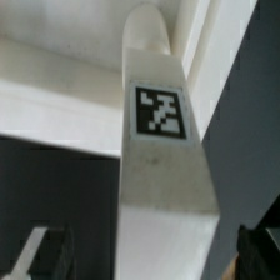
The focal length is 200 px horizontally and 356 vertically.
**What's the as-the-crow-flies distance from the leg located at (160, 138) to point (44, 70)? Use mm.**
Just about 99 millimeters.

**I want the one farther from the camera, point (70, 125) or the leg located at (160, 138).**
It would be point (70, 125).

**What's the depth of point (56, 136) in this frame? Use mm.**
The camera is 142 millimeters from point (56, 136).

